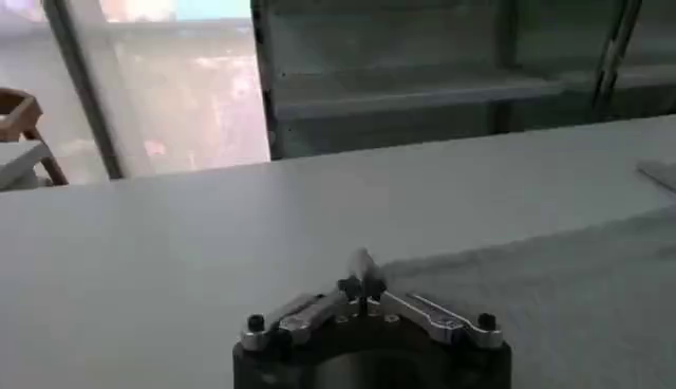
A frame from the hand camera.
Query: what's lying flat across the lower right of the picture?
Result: it's a grey cloth spread on the table.
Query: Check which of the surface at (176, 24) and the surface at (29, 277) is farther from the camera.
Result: The surface at (176, 24)
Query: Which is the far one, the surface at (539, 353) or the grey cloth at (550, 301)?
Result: The grey cloth at (550, 301)
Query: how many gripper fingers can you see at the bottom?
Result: two fingers
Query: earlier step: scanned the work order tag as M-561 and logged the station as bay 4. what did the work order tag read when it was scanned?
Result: the work order tag read M-561.
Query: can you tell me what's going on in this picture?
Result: a robot gripper is over a white table with some grey fabric on it, with shelves and a bright, hazy see-through panel behind.
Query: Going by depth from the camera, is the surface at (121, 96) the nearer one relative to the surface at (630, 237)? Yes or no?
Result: No
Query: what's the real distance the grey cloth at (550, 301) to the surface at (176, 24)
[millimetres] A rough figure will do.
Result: 1512 millimetres
